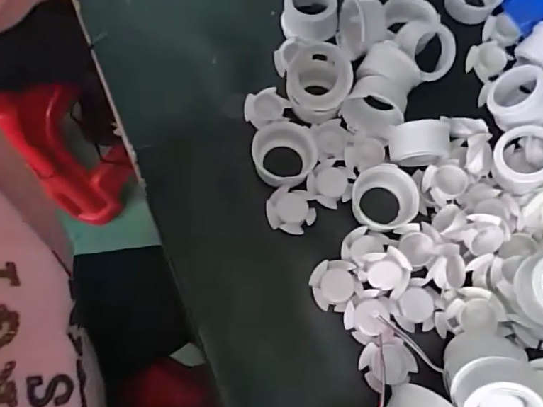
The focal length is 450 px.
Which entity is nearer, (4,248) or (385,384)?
(4,248)

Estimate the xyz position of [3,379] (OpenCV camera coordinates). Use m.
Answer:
(-0.132, 0.087, 0.229)

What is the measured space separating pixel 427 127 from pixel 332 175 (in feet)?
0.29

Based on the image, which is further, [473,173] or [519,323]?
[473,173]

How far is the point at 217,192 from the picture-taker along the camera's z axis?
0.44 m

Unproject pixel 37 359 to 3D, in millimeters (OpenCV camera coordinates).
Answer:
(-124, 83, 246)

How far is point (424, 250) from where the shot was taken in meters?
0.37

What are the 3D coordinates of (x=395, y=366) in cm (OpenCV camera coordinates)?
(9.3, 12.3, 33.4)

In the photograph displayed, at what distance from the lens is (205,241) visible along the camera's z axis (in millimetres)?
447

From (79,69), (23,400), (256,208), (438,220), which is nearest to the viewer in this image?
(23,400)

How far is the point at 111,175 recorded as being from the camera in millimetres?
1048

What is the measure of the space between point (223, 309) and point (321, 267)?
5.16 inches

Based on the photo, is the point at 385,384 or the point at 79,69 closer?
the point at 385,384

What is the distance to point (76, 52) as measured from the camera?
0.60 metres

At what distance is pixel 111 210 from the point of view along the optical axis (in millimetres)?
1135

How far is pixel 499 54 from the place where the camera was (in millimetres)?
424

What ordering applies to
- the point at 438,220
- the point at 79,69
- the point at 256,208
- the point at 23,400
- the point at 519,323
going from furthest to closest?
the point at 79,69 → the point at 256,208 → the point at 438,220 → the point at 519,323 → the point at 23,400

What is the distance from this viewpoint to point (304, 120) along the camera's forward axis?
401 millimetres

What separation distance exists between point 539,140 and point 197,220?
1.022 feet

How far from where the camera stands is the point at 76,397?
10.19 inches

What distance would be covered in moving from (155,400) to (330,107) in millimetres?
440

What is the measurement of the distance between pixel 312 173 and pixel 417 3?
20.1cm

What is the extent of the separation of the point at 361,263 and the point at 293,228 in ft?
0.20
